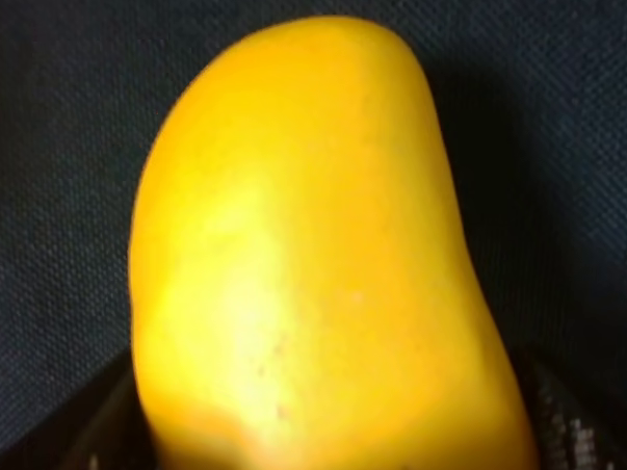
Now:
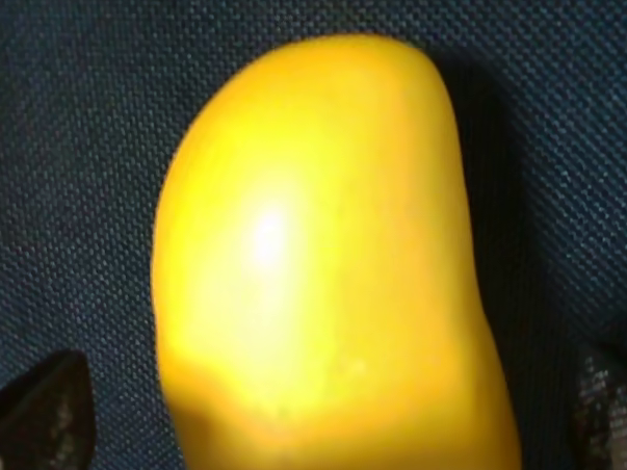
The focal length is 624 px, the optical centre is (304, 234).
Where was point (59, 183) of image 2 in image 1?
[82, 190]
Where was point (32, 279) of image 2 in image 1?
[53, 274]
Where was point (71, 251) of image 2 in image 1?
[89, 250]
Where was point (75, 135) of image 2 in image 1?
[99, 149]
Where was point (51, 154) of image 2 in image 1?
[76, 164]
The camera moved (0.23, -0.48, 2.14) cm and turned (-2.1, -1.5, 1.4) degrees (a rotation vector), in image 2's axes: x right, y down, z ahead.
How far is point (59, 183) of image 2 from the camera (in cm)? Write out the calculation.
Same point in image 1: (82, 190)
Lens distortion: small
Without the rotation = (82, 190) rotated by (2.1, 1.5, -1.4) degrees = (98, 173)
Disparity in x = 98 − 59 = 39 px
Pixels from centre = 98 − 304 = -206 px
Depth = (focal length × move right − pixels from centre × move ahead) / disparity = (624 × 0.23 − (-206) × 2.14) / 39 = (143.52 − (-440.84)) / 39 = 584.36 / 39 = 15.0 cm
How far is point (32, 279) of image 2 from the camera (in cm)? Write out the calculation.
Same point in image 1: (53, 274)
Lens distortion: small
Without the rotation = (53, 274) rotated by (2.1, 1.5, -1.4) degrees = (73, 257)
Disparity in x = 73 − 32 = 41 px
Pixels from centre = 73 − 304 = -231 px
Depth = (focal length × move right − pixels from centre × move ahead) / disparity = (624 × 0.23 − (-231) × 2.14) / 41 = (143.52 − (-494.34)) / 41 = 637.86 / 41 = 15.6 cm
